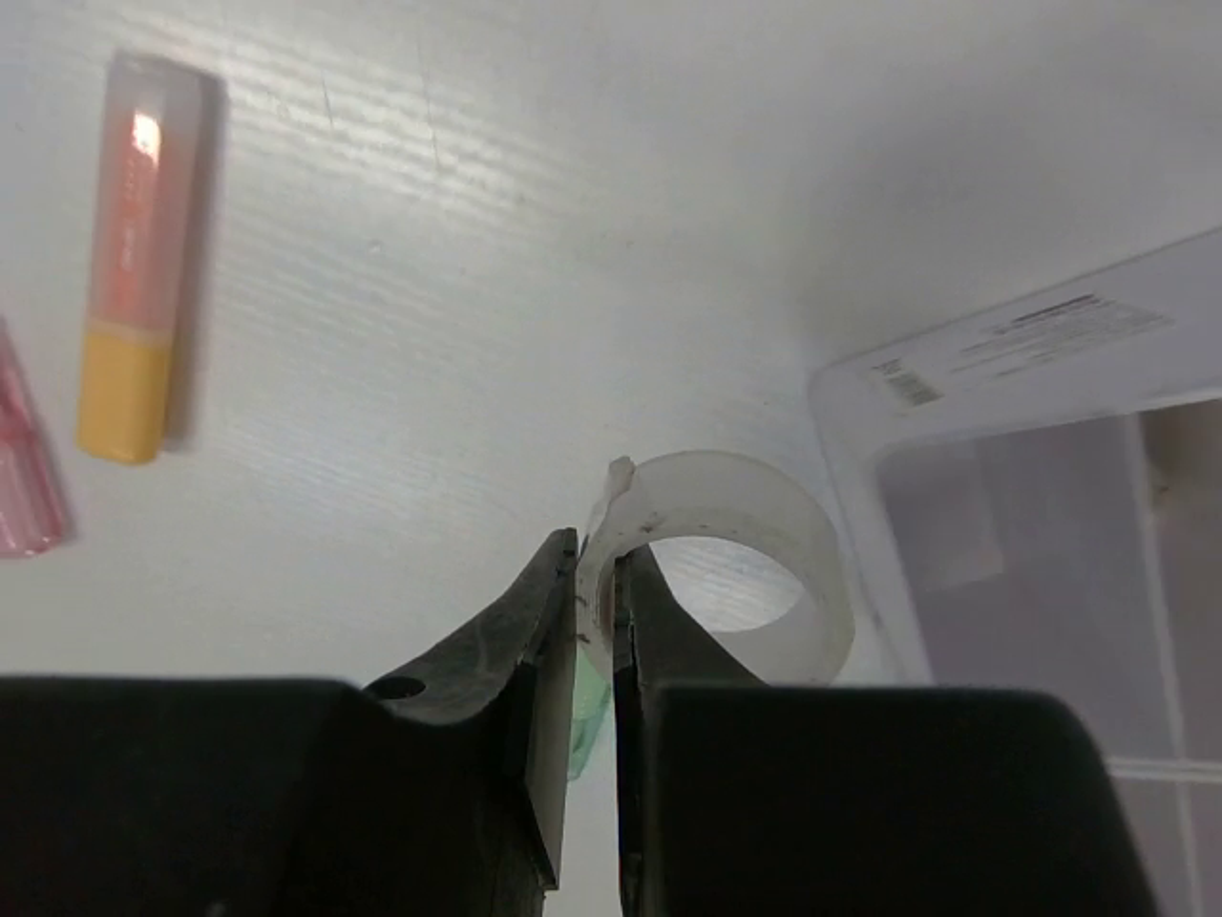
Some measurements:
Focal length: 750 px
How long would the orange highlighter be if I held it up to a ruler? Reply in plain English. Answer: Lengthwise, the orange highlighter comes in at around 4.5 in.
